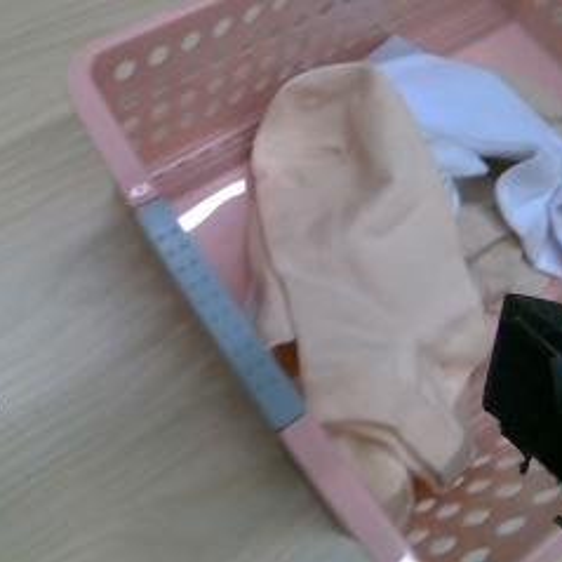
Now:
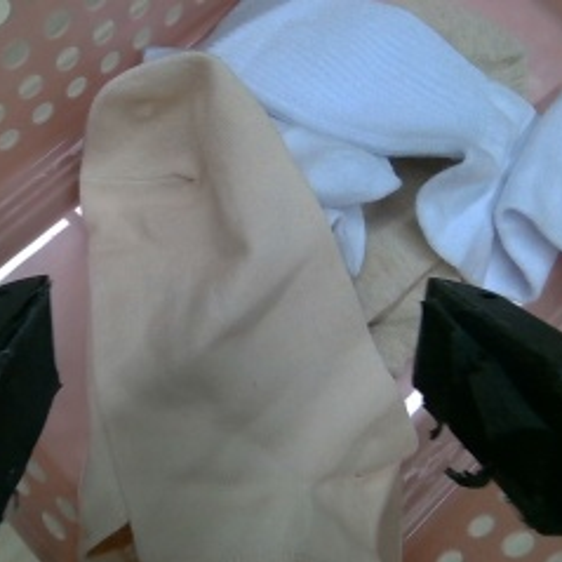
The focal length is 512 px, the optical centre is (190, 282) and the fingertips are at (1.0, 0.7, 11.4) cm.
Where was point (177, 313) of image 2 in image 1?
[331, 222]
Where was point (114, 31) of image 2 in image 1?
[296, 51]
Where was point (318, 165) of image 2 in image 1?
[433, 147]
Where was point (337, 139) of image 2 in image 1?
[445, 137]
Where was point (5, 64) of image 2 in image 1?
[238, 51]
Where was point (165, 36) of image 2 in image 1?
[322, 64]
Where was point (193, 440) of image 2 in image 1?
[341, 296]
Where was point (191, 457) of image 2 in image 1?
[339, 306]
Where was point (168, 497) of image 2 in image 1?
[323, 329]
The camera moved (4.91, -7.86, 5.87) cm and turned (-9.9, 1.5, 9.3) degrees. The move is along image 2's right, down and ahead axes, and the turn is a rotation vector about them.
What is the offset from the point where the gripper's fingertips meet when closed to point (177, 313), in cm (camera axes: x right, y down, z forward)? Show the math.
Same point in image 1: (331, 222)
Lens distortion: small
Corrected for the turn = (331, 222) rotated by (9.9, -1.5, -9.3) degrees = (303, 109)
Shift in y = 109 - 313 = -204 px
Pixels from centre = 109 - 282 = -173 px
Depth = (focal length · move down - pixels from centre · move ahead) / shift = (512 · (-7.86) - (-173) · 5.87) / (-204) = (-4024.32 - (-1015.51)) / (-204) = -3008.81 / (-204) = 14.7 cm
Right of the camera = (x - centre x) · depth / focal length = (177 - 190) · 14.7 / 512 = -0.4 cm
Down from the camera = (y - centre y) · depth / focal length = (313 - 282) · 14.7 / 512 = 0.9 cm
Offset = (right, down, depth) - fingertips = (-0.4, 0.9, 14.7) - (1.0, 0.7, 11.4) = (-1.4, 0.2, 3.3) cm
Between the fingers? no
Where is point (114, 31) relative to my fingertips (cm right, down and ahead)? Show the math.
Same point in image 1: (296, 51)
Lens distortion: small
Corrected for the turn = (296, 51) rotated by (9.9, -1.5, -9.3) degrees = (242, -79)
Shift in x = 242 - 114 = 128 px
Pixels from centre = 242 - 190 = 52 px
Depth = (focal length · move right - pixels from centre · move ahead) / shift = (512 · 4.91 - 52 · 5.87) / 128 = (2513.92 - 305.24) / 128 = 2208.68 / 128 = 17.3 cm
Right of the camera = (x - centre x) · depth / focal length = (114 - 190) · 17.3 / 512 = -2.6 cm
Down from the camera = (y - centre y) · depth / focal length = (31 - 282) · 17.3 / 512 = -8.5 cm
Offset = (right, down, depth) - fingertips = (-2.6, -8.5, 17.3) - (1.0, 0.7, 11.4) = (-3.6, -9.2, 5.9) cm
Between the fingers? no
